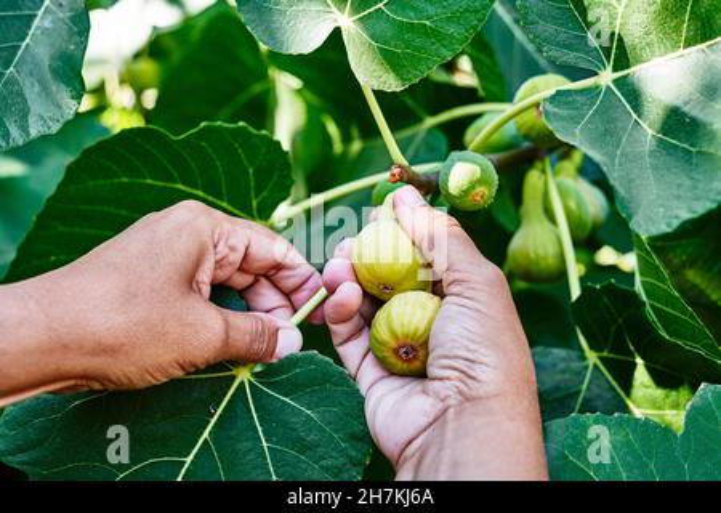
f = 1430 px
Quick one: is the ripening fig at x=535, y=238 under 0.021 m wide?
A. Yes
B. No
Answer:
B
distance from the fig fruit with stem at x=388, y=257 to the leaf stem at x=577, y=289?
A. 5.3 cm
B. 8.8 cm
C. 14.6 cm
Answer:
C
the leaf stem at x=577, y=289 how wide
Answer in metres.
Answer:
0.006 m
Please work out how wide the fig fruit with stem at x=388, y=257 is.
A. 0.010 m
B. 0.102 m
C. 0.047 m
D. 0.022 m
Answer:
C
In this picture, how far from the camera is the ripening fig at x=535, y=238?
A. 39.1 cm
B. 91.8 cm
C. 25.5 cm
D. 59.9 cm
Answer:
B
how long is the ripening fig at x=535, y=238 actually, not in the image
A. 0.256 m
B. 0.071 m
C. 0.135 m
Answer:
B
